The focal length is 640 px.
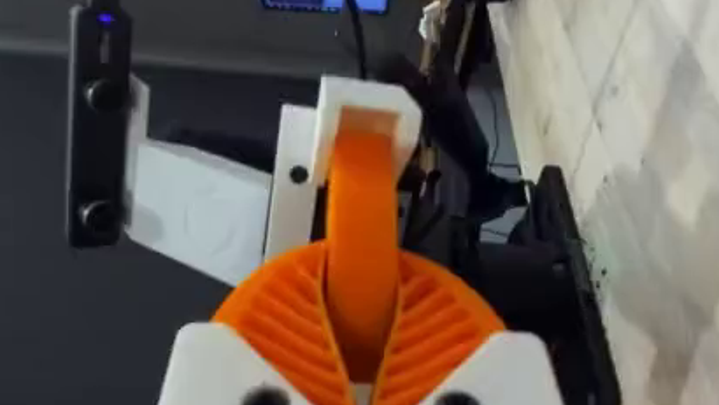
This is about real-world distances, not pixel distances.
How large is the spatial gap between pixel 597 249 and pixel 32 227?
2.749 metres

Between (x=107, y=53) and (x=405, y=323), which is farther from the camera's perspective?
(x=107, y=53)

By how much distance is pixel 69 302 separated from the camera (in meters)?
2.448

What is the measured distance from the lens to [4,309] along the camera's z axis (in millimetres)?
2394

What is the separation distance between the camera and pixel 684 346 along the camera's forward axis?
29.5 centimetres

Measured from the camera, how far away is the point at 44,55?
3458mm

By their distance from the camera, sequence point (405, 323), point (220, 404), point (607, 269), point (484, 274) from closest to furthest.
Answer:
point (220, 404)
point (405, 323)
point (607, 269)
point (484, 274)

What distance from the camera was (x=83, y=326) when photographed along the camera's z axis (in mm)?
2374

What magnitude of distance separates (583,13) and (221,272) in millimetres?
327

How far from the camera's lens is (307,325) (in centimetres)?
16.7

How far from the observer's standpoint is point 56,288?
248.1 centimetres

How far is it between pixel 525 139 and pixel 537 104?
0.038 meters

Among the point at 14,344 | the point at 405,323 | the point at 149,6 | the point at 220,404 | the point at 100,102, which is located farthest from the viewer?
the point at 149,6

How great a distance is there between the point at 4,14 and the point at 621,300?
11.992ft

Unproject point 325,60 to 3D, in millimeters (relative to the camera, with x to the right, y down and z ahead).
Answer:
(-194, -795, 3627)

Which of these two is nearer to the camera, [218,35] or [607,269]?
[607,269]

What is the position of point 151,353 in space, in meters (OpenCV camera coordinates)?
(-0.767, 0.557, 2.325)

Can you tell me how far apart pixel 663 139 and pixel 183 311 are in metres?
2.344

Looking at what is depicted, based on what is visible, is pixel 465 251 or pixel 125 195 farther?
pixel 465 251

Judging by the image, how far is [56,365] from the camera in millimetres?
2251

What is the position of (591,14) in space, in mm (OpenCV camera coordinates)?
(161, -130, 456)

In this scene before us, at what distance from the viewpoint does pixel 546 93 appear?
53.7 centimetres

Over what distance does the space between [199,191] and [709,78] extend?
0.245 m
